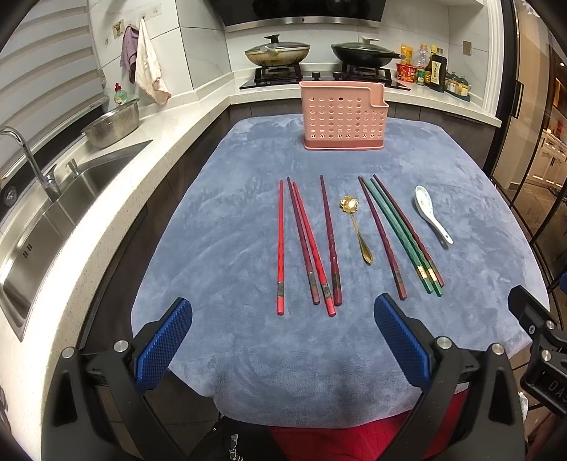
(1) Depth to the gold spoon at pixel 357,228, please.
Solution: 12.1 inches
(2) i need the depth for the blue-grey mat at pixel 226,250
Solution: 11.9 inches
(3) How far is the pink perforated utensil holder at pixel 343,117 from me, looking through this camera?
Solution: 15.8 inches
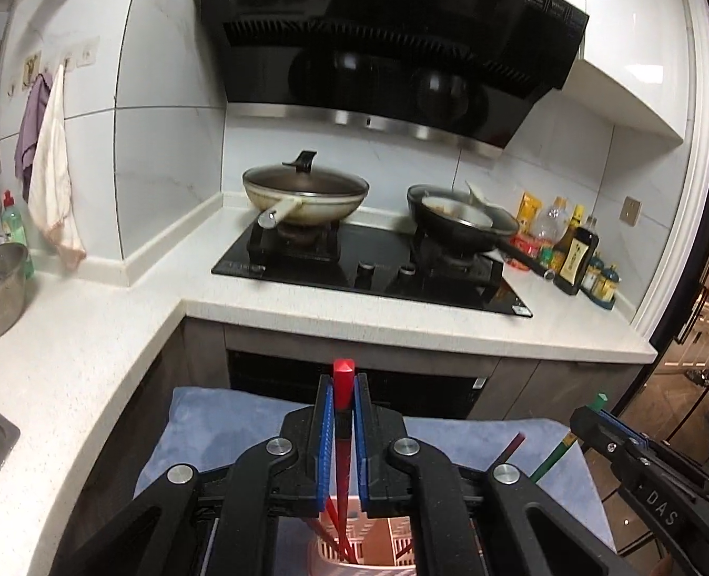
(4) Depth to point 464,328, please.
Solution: 24.6 inches
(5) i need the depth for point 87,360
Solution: 14.2 inches
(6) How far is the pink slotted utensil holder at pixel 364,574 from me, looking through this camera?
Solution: 7.4 inches
